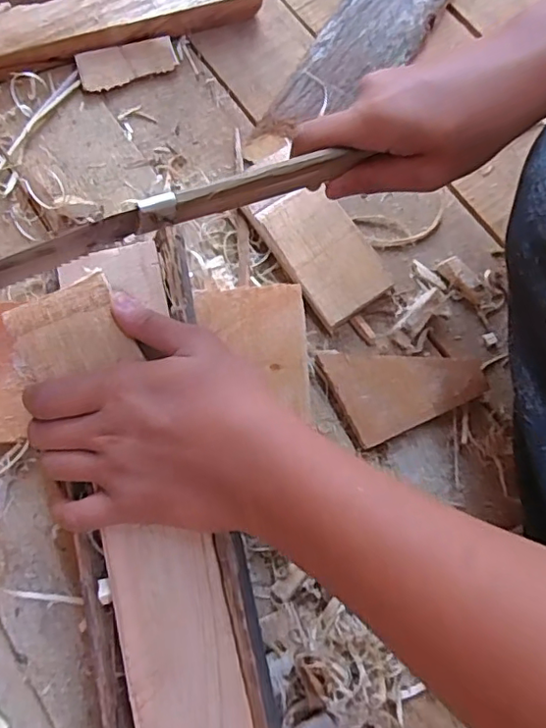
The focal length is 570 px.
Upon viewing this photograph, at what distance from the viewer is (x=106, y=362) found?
30.8cm

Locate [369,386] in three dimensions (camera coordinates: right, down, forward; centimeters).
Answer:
(6.2, 1.2, 39.3)

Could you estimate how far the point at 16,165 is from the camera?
0.401m

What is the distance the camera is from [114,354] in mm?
309

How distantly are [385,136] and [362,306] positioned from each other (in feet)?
0.462

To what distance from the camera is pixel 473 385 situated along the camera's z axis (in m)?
0.400

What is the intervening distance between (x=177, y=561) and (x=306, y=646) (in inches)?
4.39

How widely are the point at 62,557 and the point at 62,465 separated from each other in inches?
4.08

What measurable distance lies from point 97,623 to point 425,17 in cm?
49.7

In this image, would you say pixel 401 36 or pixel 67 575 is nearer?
pixel 67 575

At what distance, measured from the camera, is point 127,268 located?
0.322 m

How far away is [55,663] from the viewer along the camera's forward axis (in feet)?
1.180

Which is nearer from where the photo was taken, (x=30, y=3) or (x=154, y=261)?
(x=154, y=261)

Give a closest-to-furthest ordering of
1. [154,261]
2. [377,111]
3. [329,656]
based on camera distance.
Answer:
[377,111], [154,261], [329,656]

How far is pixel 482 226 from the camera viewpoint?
438 mm

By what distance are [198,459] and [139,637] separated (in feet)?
0.336

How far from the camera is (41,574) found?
366mm

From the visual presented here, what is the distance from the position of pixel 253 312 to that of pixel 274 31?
10.07 inches

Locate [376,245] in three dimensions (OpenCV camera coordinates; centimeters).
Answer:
(7.6, -9.0, 42.6)

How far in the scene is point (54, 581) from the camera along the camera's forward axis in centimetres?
36.6

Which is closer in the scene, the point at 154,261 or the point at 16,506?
the point at 154,261

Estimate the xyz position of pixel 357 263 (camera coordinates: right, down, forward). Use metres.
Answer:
(0.059, -0.074, 0.410)

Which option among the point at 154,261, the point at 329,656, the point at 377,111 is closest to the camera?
the point at 377,111
